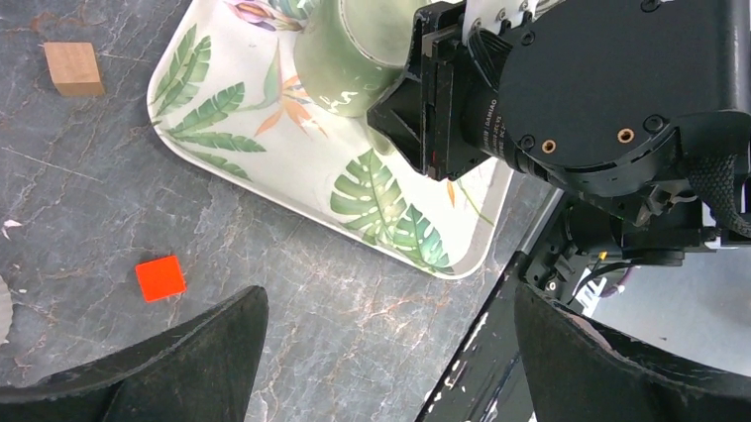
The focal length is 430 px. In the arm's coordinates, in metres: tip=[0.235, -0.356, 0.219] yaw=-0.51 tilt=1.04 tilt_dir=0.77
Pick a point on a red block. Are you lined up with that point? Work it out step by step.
Red block: pixel (158, 272)
Spot straight below the gripper: (275, 285)
Error right in the image ≈ -0.080 m
Error up in the image ≈ 0.009 m
Image right, in the arm's axes = (cos(yaw), sin(yaw)) = (cos(-0.51), sin(-0.51)) = (0.873, -0.488)
Image up, in the arm's axes = (-sin(yaw), cos(yaw)) = (0.488, 0.873)
Move = error right × image right + error up × image up = -0.080 × (0.873, -0.488) + 0.009 × (0.488, 0.873) = (-0.065, 0.047) m
Target = tip + move = (0.235, -0.356) + (-0.065, 0.047) = (0.170, -0.309) m
Distance to move = √((-0.065)² + 0.047²) = 0.080 m
Lined up (within 0.02 m)? 0.080 ≥ 0.02, so no
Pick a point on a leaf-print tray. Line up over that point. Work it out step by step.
Leaf-print tray: pixel (237, 119)
Spot straight below the gripper: (275, 285)
Error right in the image ≈ -0.032 m
Error up in the image ≈ 0.125 m
Image right, in the arm's axes = (cos(yaw), sin(yaw)) = (cos(-0.51), sin(-0.51)) = (0.873, -0.488)
Image up, in the arm's axes = (-sin(yaw), cos(yaw)) = (0.488, 0.873)
Move = error right × image right + error up × image up = -0.032 × (0.873, -0.488) + 0.125 × (0.488, 0.873) = (0.033, 0.125) m
Target = tip + move = (0.235, -0.356) + (0.033, 0.125) = (0.268, -0.231) m
Distance to move = √(0.033² + 0.125²) = 0.129 m
Lined up to begin with (within 0.02 m)? 0.129 ≥ 0.02, so no
